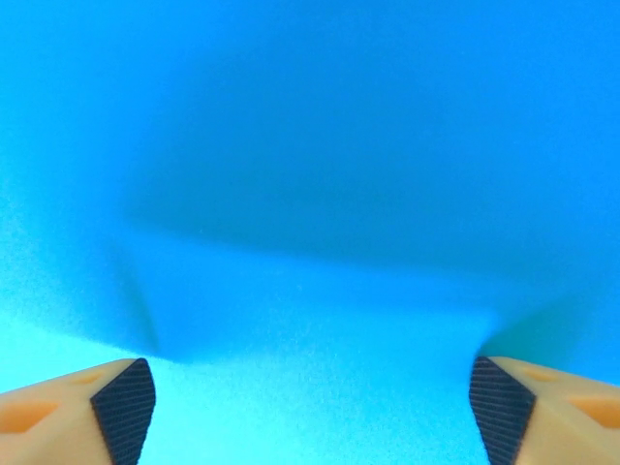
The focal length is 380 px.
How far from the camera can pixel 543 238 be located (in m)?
0.076

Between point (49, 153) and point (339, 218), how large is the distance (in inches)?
2.37

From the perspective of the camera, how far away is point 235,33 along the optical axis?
6.3 centimetres

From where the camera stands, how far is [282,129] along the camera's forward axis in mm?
70

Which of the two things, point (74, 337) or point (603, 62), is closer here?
point (603, 62)

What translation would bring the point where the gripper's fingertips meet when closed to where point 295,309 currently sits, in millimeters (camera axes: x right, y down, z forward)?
(-4, -17, -3)

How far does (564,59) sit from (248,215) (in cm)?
6.2

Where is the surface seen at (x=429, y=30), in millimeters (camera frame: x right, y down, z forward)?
(20, -33, 60)

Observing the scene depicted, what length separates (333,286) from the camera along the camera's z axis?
0.281 feet

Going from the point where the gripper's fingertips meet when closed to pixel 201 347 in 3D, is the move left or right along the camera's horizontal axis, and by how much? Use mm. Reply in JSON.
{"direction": "left", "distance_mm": 28}

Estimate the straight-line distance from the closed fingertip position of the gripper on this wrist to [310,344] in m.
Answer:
0.008

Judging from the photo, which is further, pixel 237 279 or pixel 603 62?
pixel 237 279

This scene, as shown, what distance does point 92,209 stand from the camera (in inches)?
3.22

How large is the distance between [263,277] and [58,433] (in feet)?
0.150

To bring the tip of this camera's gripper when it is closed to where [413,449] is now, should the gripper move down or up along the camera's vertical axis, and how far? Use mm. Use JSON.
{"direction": "down", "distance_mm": 28}

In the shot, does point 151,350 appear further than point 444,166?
Yes

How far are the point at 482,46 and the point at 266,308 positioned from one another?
68 millimetres

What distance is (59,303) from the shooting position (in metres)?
0.096

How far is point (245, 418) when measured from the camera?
110mm

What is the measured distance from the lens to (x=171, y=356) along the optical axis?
0.101 metres

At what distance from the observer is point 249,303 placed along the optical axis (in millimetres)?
90

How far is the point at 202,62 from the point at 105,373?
0.067 m

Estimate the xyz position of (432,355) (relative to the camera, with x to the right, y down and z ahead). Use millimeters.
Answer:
(31, 30, 93)

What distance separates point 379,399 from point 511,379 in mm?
37

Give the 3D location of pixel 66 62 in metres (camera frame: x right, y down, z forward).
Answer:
(-0.043, -0.031, 0.068)
